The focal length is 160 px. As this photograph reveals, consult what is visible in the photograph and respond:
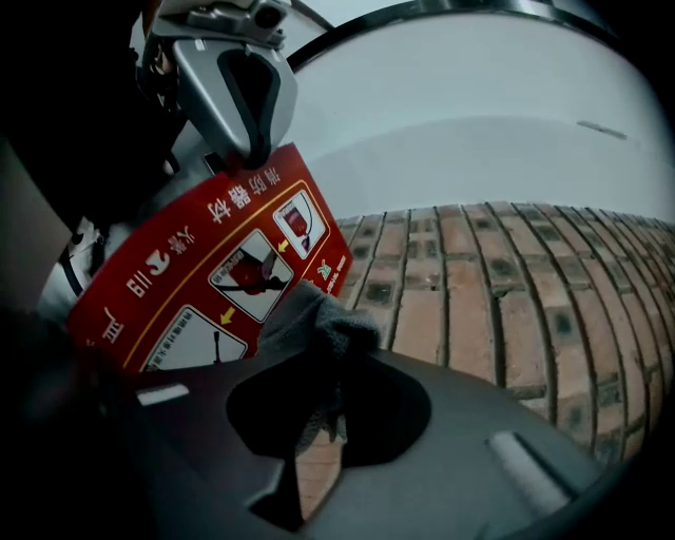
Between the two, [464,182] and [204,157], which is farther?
[204,157]

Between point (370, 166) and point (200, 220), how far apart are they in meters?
0.352

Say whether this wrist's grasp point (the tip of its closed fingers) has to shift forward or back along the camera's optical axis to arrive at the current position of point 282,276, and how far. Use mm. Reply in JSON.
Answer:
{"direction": "forward", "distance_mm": 43}

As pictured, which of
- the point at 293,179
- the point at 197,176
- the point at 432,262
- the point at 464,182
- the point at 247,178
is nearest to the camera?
the point at 247,178

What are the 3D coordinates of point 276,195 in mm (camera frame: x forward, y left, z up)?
(145, 57, 69)

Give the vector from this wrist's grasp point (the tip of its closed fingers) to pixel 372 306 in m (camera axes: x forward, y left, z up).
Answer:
(0.101, -0.058, -0.003)

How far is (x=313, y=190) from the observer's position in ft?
0.628

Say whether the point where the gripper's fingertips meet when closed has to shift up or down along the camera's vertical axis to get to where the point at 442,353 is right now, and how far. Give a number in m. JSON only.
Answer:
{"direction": "down", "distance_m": 0.037}

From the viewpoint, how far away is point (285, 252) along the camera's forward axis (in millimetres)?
154

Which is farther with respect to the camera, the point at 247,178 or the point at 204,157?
the point at 204,157

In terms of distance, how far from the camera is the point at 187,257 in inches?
3.23

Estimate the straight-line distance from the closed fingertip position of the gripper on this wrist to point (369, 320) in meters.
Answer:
0.035

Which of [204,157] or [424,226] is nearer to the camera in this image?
[424,226]

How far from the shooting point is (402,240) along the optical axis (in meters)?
0.280

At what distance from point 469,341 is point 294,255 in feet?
0.670

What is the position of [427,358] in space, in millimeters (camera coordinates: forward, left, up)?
(134, -94, -94)

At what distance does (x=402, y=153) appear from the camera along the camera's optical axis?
283 millimetres

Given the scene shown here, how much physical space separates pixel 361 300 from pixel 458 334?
0.425 ft

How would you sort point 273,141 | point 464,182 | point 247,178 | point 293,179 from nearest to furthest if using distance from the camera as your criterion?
1. point 273,141
2. point 247,178
3. point 293,179
4. point 464,182

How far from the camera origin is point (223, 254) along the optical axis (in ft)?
0.340

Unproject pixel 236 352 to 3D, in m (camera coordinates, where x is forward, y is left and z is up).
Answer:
(0.104, 0.077, -0.069)

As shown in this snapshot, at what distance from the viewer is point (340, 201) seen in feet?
1.379

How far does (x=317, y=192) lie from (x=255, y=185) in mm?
90

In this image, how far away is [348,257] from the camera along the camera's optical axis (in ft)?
0.827

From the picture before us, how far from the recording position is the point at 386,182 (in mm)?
337

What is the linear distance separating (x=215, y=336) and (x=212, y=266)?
51mm
